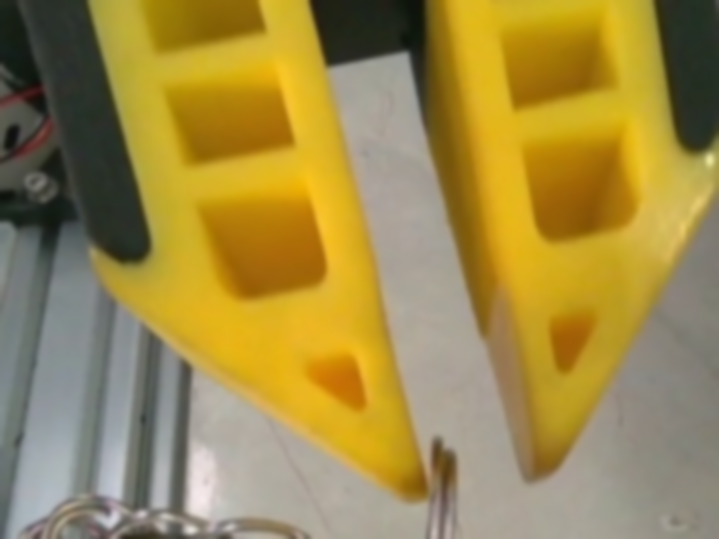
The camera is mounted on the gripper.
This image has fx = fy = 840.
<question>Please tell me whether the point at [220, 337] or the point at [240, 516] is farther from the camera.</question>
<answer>The point at [240, 516].</answer>
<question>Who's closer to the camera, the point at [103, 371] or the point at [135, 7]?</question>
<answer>The point at [135, 7].</answer>
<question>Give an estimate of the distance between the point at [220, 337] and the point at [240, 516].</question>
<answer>Approximately 8.6 inches.</answer>
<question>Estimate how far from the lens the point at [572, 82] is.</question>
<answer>Approximately 3.5 inches.</answer>
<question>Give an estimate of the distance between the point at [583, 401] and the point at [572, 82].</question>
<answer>Approximately 1.3 inches.</answer>
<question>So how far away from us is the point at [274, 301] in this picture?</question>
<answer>Approximately 3.2 inches.</answer>
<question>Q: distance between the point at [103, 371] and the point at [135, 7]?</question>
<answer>Approximately 10.3 inches.</answer>
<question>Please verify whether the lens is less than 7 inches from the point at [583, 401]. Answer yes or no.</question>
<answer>Yes.</answer>
